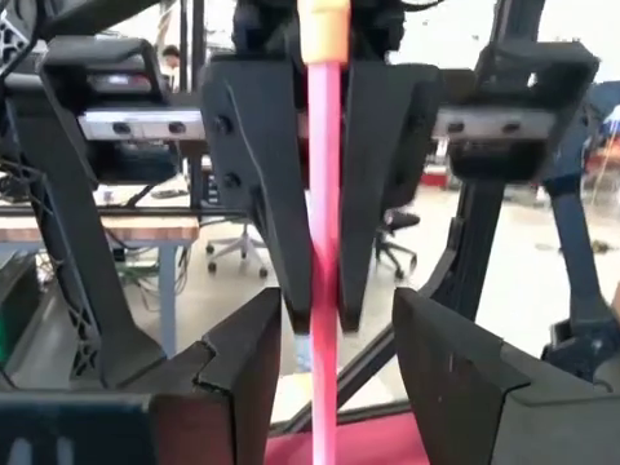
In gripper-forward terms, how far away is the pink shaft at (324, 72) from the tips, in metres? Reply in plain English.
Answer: The approach-axis offset between the TCP and the pink shaft at (324, 72) is 0.031 m.
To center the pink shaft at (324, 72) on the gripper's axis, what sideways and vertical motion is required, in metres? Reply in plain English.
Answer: The sideways and vertical offset from the gripper's axis to the pink shaft at (324, 72) is 0.005 m to the left and 0.059 m up.
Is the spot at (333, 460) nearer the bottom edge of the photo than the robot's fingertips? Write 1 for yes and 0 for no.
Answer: 1.
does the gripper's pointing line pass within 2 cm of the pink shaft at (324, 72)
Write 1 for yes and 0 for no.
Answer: 0
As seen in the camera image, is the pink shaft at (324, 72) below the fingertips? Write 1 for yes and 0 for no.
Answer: 0.
